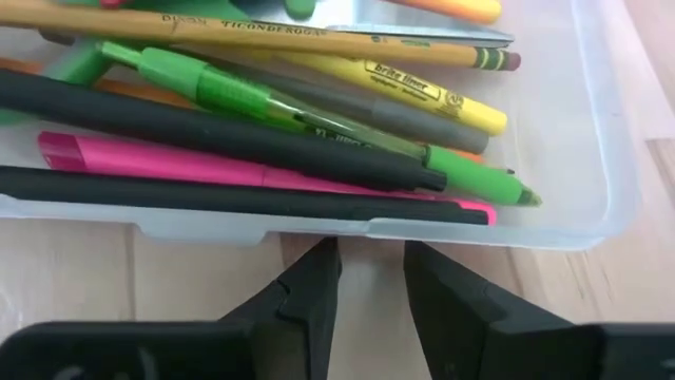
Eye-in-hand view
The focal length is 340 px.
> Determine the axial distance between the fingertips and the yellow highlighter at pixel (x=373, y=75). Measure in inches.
Roughly 0.7 inches.
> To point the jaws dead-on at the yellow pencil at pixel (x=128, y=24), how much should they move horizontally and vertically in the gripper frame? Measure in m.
It's 0.067 meters to the left and 0.066 meters up.
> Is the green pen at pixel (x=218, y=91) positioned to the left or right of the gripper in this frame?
Easy: left.
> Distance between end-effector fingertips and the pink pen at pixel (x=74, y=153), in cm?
It measures 8.6 centimeters.
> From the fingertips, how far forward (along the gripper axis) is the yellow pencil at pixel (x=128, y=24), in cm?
0.6 centimeters.
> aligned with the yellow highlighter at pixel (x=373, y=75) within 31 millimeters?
no
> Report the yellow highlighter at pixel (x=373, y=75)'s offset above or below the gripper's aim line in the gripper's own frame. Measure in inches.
Shift 2.1 inches up.
